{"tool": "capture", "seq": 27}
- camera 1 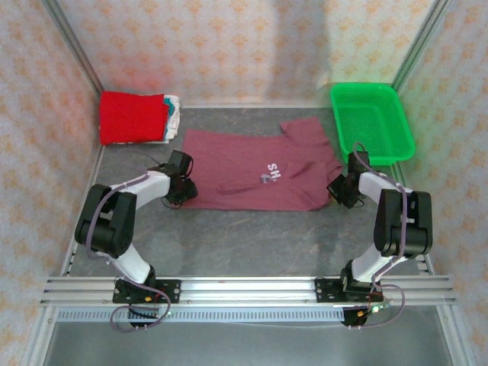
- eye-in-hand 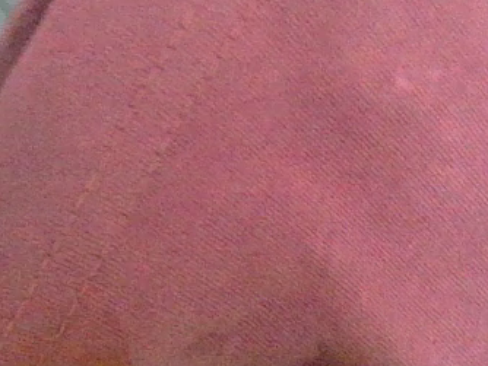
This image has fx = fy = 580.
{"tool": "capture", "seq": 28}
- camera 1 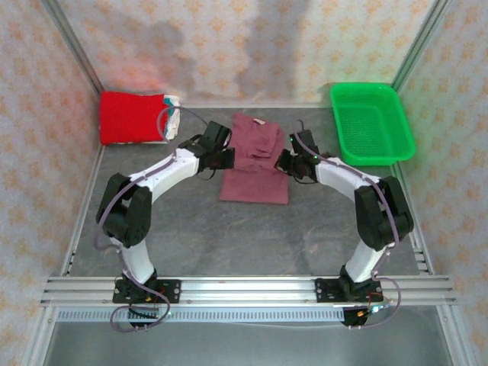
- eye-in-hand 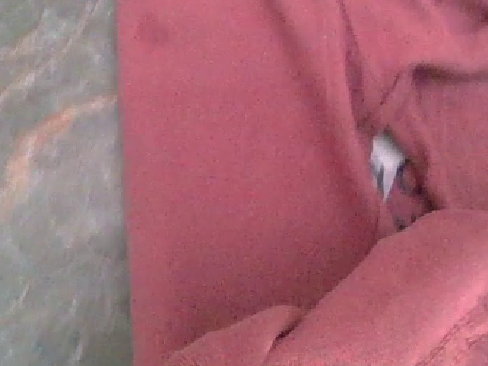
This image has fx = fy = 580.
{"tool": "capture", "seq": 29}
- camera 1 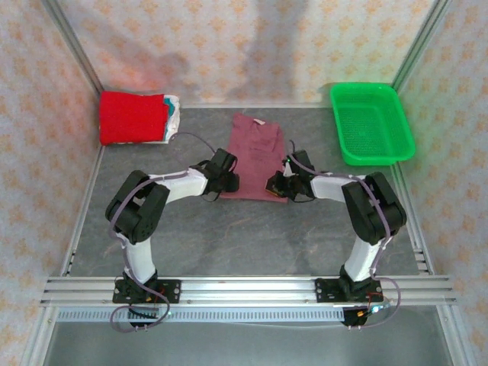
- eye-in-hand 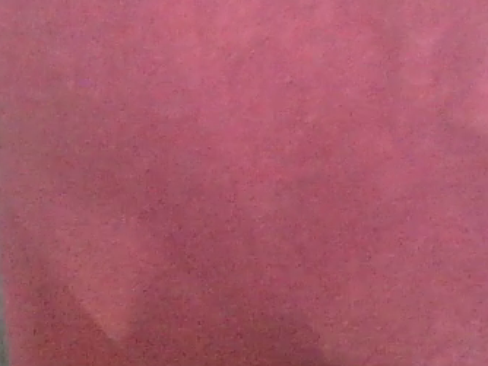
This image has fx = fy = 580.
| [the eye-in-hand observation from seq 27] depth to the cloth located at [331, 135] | 91 mm. |
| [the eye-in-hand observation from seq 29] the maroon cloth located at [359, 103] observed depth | 111 mm. |
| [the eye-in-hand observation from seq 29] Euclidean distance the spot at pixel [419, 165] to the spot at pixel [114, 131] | 58 mm. |
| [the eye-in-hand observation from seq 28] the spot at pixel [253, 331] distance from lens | 96 mm. |
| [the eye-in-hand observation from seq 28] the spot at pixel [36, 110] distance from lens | 189 mm. |
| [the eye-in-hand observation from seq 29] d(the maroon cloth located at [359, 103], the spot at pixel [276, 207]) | 27 mm. |
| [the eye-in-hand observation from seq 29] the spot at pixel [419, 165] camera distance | 111 mm. |
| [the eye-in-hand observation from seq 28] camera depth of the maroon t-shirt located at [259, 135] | 204 mm. |
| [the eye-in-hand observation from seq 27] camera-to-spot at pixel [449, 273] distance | 98 mm. |
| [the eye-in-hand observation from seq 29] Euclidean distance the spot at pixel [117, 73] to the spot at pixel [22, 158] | 22 mm. |
